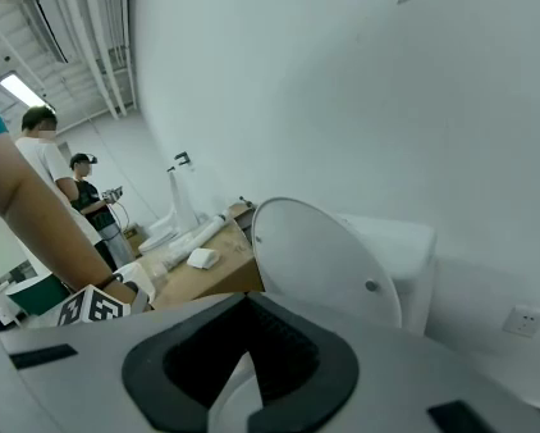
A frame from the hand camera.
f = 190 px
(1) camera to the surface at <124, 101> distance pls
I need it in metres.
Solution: ~2.521 m.
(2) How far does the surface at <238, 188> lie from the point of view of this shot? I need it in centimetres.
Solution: ~102.2 cm.
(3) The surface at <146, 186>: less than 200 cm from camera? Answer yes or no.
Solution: No.
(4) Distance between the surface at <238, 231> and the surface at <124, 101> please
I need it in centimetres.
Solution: ~369.9 cm.
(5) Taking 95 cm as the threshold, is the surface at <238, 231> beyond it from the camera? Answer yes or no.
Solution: No.
